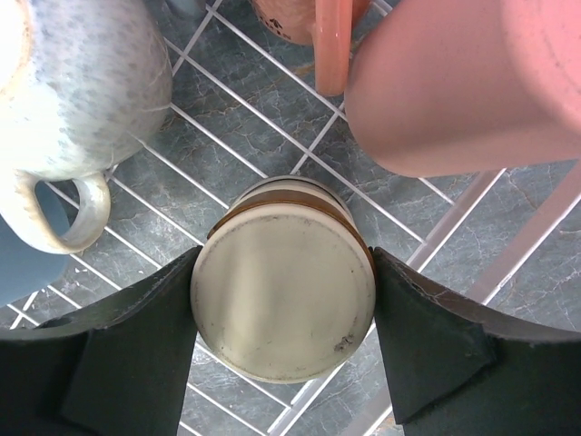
Give me the side offset to the terracotta handled cup located at [321, 23], measured from the fingertips. (in mm) Tell me briefly.
=> Just about 13 millimetres right.
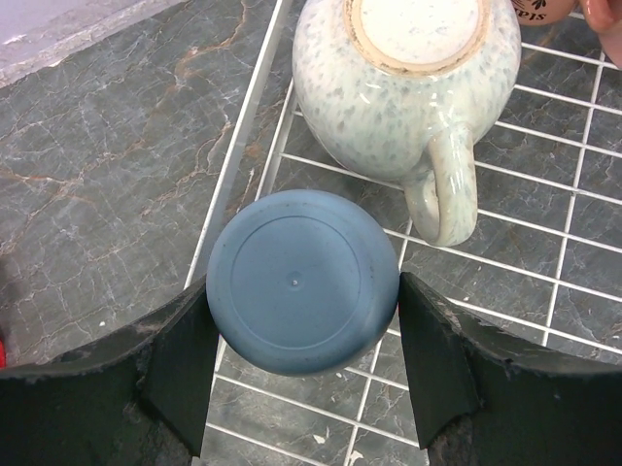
Give me the side offset to the pale speckled mug located at [402, 82], measured from the fingertips. (in mm) Tell me briefly.
=> Just about 33 millimetres right.
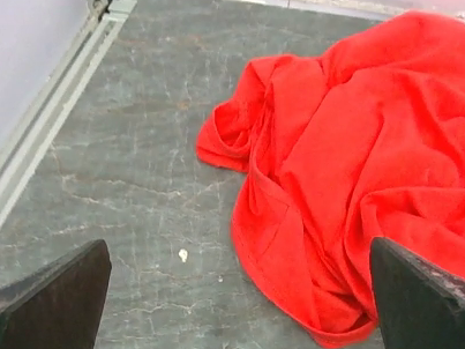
Give me the side offset to the red cloth located at [405, 135], measured from the fingertips. (in mm) Tell me briefly.
=> Just about 129 millimetres right.
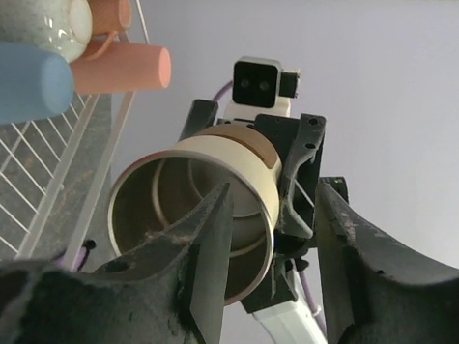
Give me the side offset to the orange mug located at [112, 13], measured from the fingertips. (in mm) Tell me briefly.
=> Just about 210 millimetres left.
